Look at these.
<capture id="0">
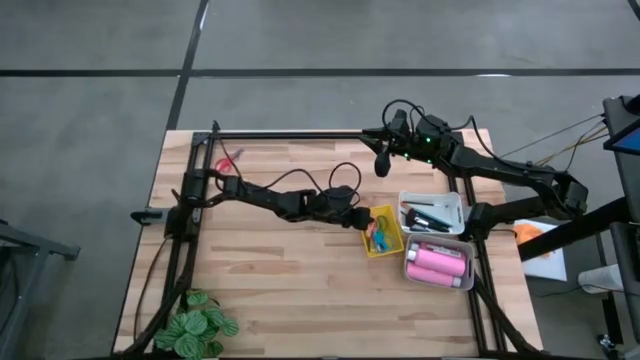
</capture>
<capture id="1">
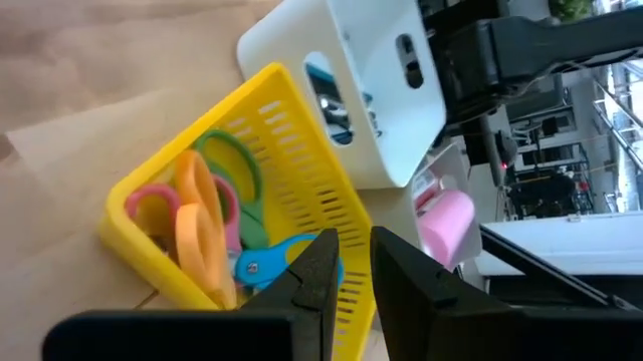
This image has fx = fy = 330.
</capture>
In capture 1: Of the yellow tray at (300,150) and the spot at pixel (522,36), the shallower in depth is the yellow tray at (300,150).
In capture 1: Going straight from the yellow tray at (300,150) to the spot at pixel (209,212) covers 79 millimetres.
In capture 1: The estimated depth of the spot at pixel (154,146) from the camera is 162 millimetres.
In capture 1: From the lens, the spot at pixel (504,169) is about 821 millimetres away.
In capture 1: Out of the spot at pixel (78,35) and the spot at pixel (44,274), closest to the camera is the spot at pixel (44,274).
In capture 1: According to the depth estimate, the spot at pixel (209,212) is 132 millimetres from the camera.
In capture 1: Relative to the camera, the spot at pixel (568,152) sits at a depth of 3798 millimetres.
